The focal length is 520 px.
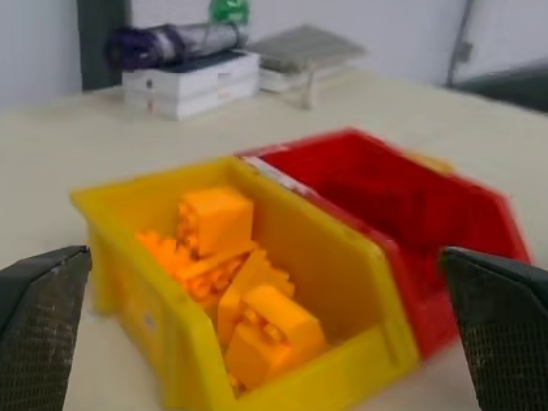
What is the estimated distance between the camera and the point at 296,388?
227 millimetres

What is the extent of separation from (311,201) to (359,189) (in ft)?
0.253

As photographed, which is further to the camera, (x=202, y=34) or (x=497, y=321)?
(x=202, y=34)

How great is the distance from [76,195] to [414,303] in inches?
7.97

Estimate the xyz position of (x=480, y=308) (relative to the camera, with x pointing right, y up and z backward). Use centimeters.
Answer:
(3.5, -1.8, -9.1)

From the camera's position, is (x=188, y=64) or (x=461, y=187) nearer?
(x=461, y=187)

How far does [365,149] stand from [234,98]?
1.119ft

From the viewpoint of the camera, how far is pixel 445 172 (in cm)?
38.0

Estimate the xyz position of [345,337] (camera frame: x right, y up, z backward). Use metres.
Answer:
(0.040, -0.076, -0.301)

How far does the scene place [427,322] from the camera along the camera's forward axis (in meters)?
0.285

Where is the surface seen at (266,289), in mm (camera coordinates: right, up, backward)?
(-4, -45, -280)

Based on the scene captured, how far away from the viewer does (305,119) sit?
2.251ft

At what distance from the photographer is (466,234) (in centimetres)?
36.6

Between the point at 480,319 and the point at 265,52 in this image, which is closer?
the point at 480,319

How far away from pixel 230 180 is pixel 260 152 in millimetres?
35

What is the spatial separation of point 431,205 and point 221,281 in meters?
0.167

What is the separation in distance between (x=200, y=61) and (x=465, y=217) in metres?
0.443

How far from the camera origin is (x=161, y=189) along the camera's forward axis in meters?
0.329

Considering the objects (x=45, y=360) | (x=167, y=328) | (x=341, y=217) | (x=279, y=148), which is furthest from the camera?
(x=279, y=148)

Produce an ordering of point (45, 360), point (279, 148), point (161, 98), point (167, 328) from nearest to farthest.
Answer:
point (45, 360) < point (167, 328) < point (279, 148) < point (161, 98)

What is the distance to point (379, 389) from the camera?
260mm

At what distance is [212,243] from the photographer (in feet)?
1.069

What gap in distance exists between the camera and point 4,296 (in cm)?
6.9
